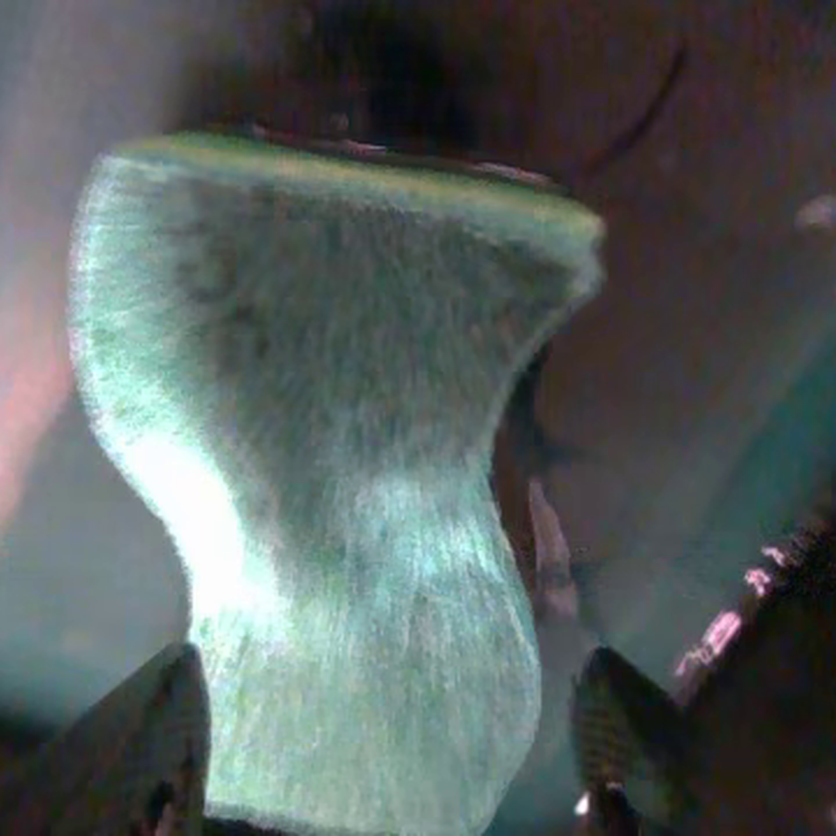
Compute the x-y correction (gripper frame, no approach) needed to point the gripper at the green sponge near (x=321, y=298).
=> Left 8 mm and up 43 mm.
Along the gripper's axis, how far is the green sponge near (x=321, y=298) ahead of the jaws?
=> 23 mm.
